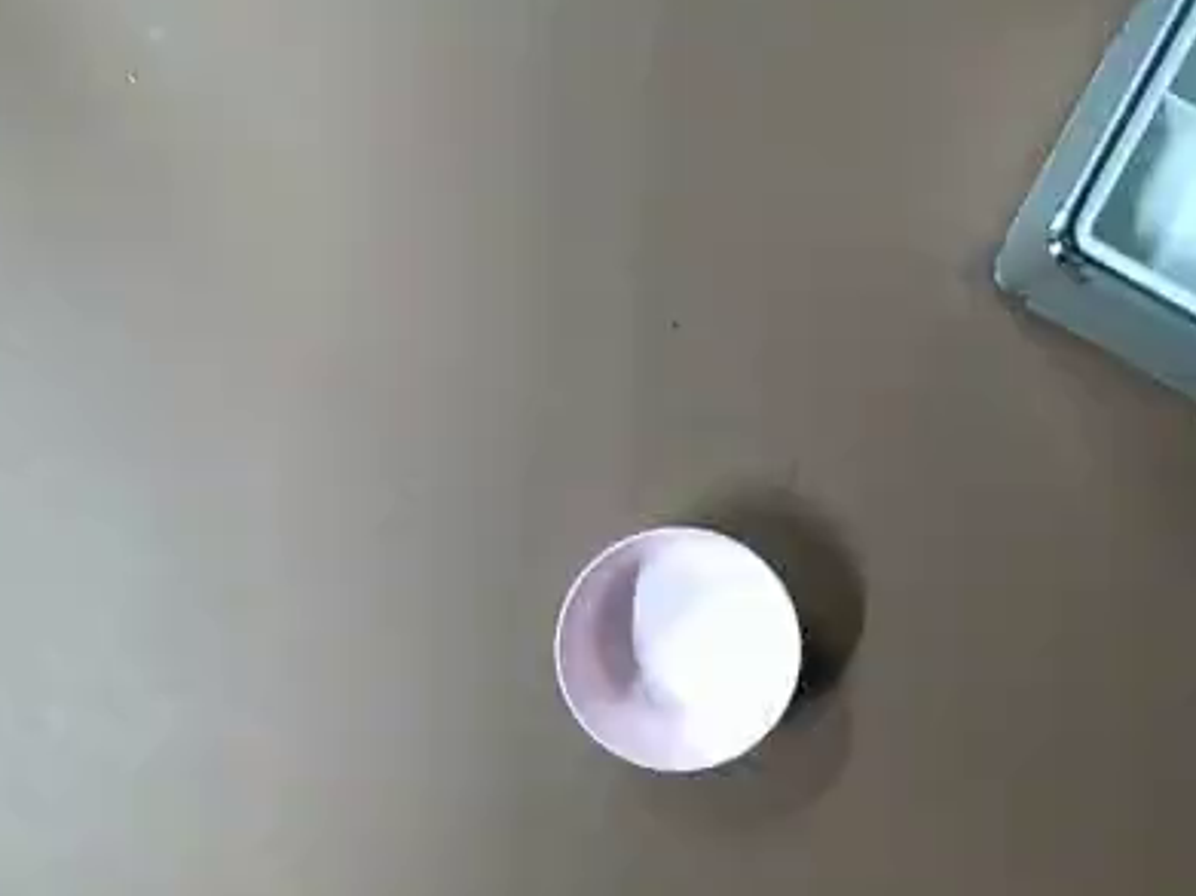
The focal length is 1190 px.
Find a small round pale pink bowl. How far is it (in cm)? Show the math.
Location: (668, 732)
Endpoints: (677, 527), (677, 772)
Apparent size = 772 - 527 = 245 px
Physical size ≈ 12.1 cm
Depth = focal length × physical size / apparent size = 1190 × 12.1 / 245 = 58.8 cm
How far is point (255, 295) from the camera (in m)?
0.60
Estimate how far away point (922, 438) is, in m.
0.60
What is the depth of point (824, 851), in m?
0.62
